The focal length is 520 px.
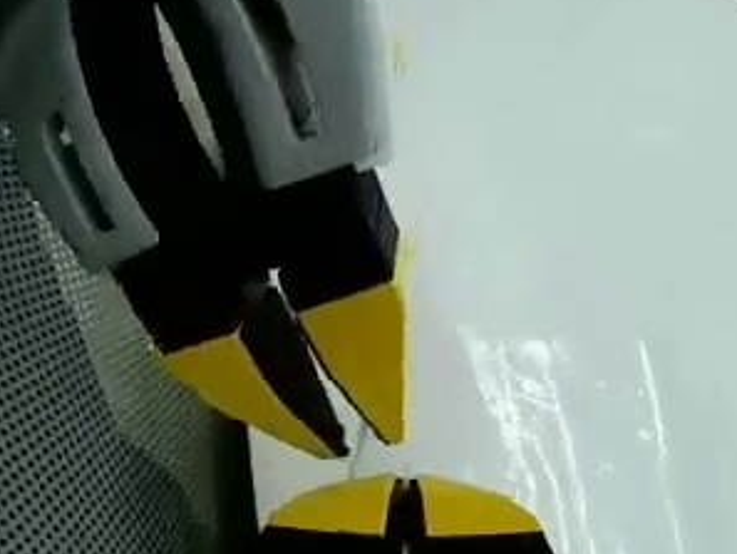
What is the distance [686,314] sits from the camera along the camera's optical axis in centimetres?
26.9

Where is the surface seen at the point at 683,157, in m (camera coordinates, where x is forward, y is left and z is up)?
(0.376, -0.265, 0.095)

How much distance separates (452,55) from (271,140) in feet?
1.190

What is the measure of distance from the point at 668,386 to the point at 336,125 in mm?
236

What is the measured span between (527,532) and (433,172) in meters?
0.250

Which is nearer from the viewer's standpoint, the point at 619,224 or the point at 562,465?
the point at 562,465

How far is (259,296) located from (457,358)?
13.7 centimetres

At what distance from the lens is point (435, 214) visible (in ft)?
0.938

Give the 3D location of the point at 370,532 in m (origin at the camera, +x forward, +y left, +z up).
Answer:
(0.083, 0.000, -0.044)

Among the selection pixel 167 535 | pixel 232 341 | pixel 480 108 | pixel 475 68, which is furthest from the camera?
pixel 475 68

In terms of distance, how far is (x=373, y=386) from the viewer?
0.118m

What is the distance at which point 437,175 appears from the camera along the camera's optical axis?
30.7cm

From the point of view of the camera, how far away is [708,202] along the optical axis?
0.344 m

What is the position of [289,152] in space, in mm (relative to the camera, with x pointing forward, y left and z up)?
(91, 14, 22)

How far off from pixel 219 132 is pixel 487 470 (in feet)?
0.561

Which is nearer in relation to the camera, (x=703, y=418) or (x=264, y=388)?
(x=264, y=388)

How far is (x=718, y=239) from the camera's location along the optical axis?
31.8cm

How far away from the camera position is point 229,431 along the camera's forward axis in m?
0.204

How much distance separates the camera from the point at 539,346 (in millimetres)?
243

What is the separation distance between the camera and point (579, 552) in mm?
182

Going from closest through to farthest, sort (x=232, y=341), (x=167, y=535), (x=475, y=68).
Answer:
(x=232, y=341) < (x=167, y=535) < (x=475, y=68)

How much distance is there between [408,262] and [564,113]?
215 millimetres

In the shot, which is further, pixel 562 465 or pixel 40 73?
pixel 562 465
